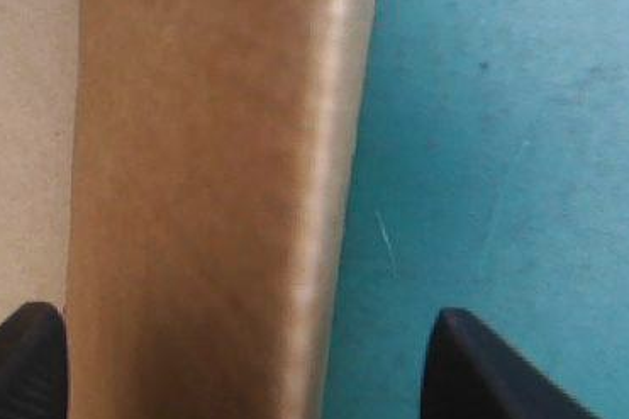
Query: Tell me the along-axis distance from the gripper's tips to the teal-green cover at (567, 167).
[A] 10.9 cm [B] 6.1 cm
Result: [B] 6.1 cm
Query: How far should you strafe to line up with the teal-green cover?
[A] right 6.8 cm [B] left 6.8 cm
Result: [A] right 6.8 cm
